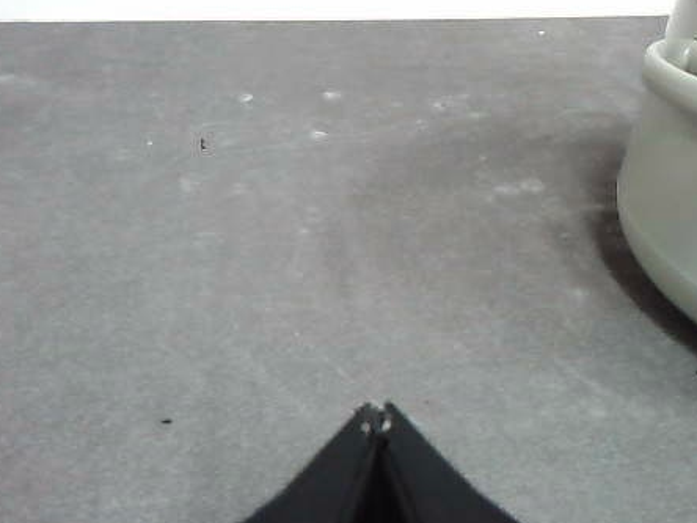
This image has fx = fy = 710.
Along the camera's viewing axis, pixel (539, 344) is 12.2 inches out.
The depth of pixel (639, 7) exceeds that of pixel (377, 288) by 16.2 inches.
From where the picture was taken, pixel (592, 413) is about 10.8 inches away.
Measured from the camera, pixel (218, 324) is 12.5 inches away.
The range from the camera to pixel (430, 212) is 15.8 inches.
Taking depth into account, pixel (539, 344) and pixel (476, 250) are 3.0 inches apart.
